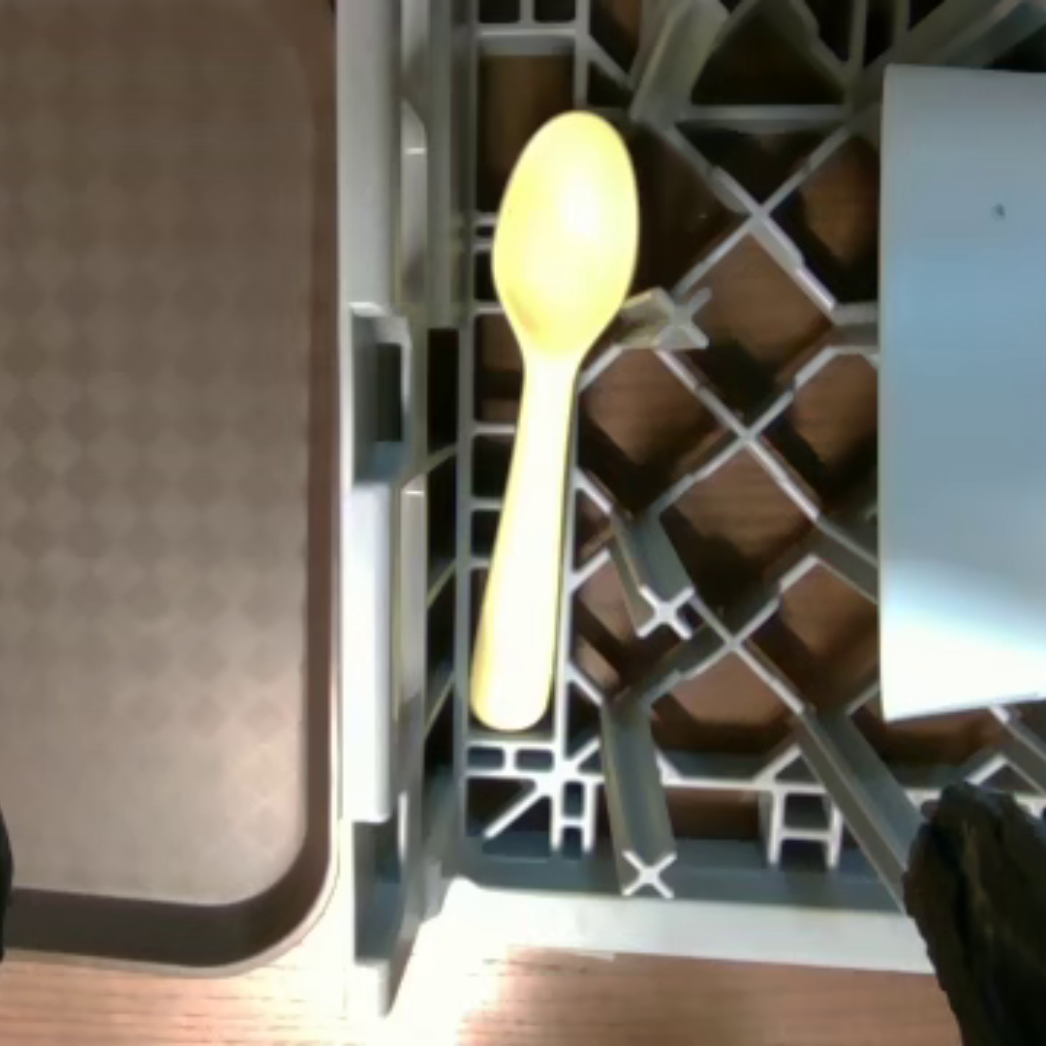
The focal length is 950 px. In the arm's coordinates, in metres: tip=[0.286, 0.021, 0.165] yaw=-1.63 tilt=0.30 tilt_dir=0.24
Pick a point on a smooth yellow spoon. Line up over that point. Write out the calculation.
Smooth yellow spoon: at (565, 248)
Spot straight below the gripper: (506, 572)
Error right in the image ≈ 0.012 m
Error up in the image ≈ 0.078 m
Image right, in the arm's axes = (cos(yaw), sin(yaw)) = (cos(-1.63), sin(-1.63)) = (-0.059, -0.998)
Image up, in the arm's axes = (-sin(yaw), cos(yaw)) = (0.998, -0.059)
Move = error right * image right + error up * image up = 0.012 * (-0.059, -0.998) + 0.078 * (0.998, -0.059) = (0.077, -0.017) m
Target = tip + move = (0.286, 0.021) + (0.077, -0.017) = (0.363, 0.004) m
Distance to move = sqrt(0.077^2 + (-0.017)^2) = 0.079 m
Already lined up (within 0.02 m)? 0.079 >= 0.02, so no
